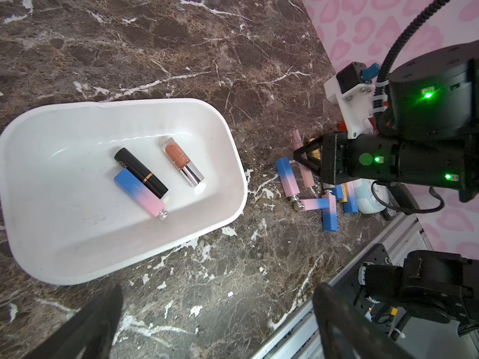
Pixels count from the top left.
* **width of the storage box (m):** 0.17
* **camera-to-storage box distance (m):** 0.29
